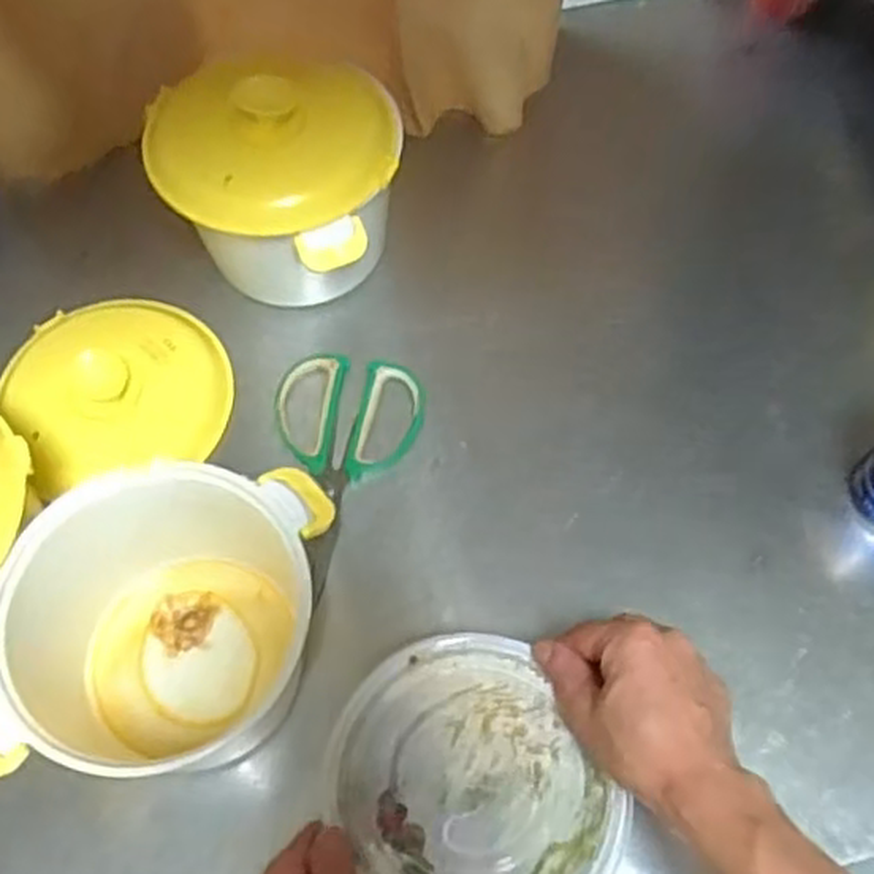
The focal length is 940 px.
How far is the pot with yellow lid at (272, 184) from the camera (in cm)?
68.3
